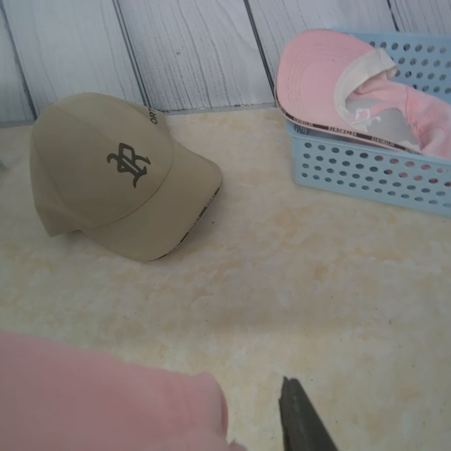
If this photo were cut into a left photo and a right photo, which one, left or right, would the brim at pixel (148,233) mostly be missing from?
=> right
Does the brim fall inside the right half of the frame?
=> no
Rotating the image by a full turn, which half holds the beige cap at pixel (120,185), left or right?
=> left
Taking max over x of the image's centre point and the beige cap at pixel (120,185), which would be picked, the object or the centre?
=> the centre
